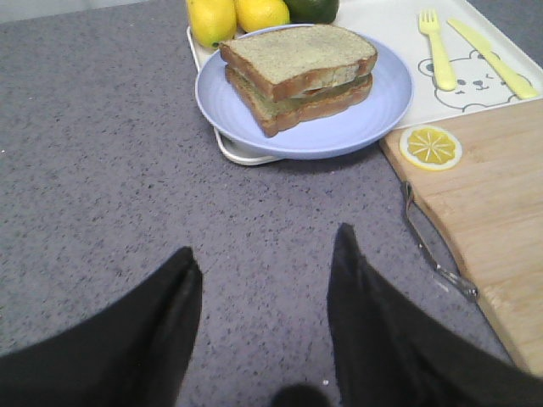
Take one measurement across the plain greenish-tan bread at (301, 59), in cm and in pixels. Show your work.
True size ≈ 14.1 cm
Edge pixels: (239, 74), (372, 44)
Size in pixels = √((372 - 239)² + (74 - 44)²) = 136 px
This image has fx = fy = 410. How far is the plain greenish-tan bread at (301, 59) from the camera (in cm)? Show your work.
Depth = focal length · true size / size in pixels = 410 · 14.1 / 136 = 42.5 cm
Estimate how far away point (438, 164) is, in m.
0.38
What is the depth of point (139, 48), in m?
0.54
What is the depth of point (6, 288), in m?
0.34
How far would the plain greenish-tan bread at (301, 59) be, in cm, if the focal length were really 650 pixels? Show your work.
Depth = focal length · true size / size in pixels = 650 · 14.1 / 136 = 67.4 cm
